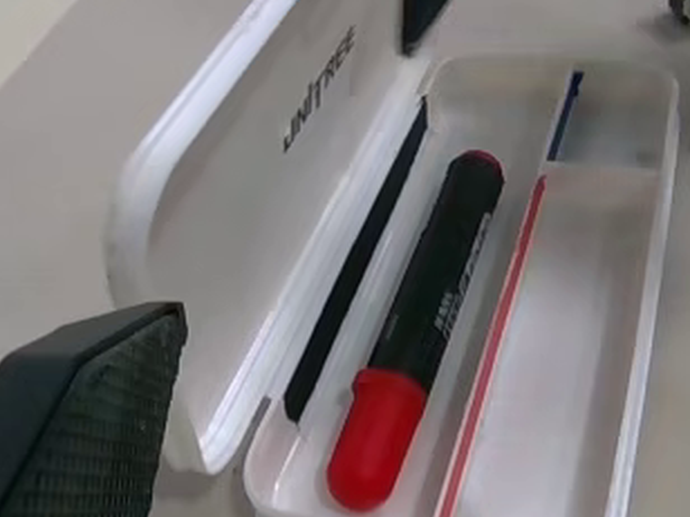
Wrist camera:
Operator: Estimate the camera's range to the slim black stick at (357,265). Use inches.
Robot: approx. 9.9 in
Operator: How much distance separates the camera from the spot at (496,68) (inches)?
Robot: approx. 12.1 in
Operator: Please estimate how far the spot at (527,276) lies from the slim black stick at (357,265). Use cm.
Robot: approx. 4.8 cm
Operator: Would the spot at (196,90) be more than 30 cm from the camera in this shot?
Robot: no
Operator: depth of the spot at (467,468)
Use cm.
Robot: approx. 20.6 cm
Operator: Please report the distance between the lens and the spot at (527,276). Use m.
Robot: approx. 0.248 m
